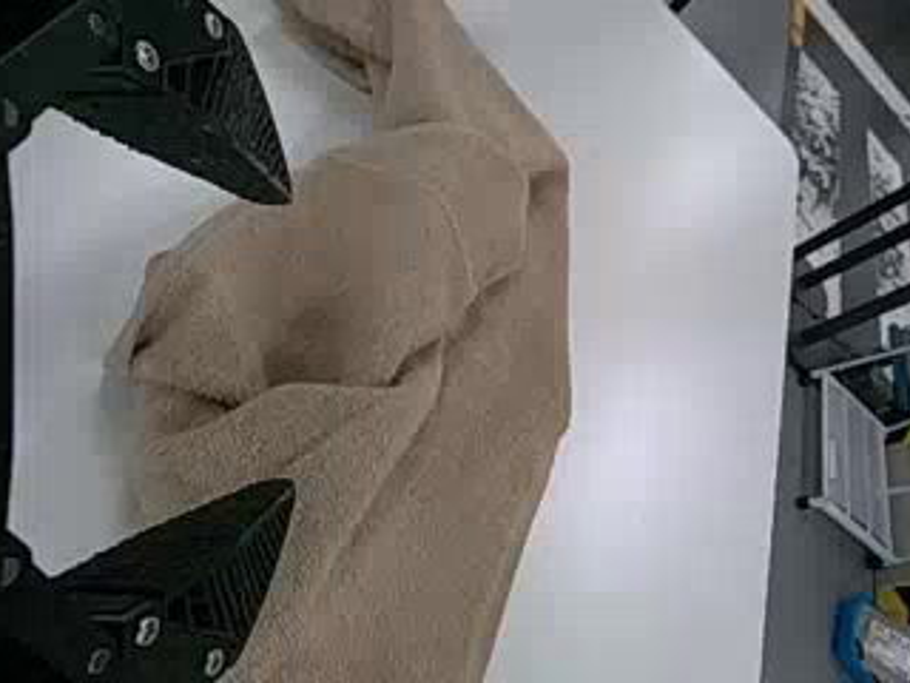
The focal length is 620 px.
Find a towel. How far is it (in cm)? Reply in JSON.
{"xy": [371, 286], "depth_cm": 30.8}
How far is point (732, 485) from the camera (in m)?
0.486
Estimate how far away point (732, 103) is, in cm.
79.7
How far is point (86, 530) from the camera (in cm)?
23.8
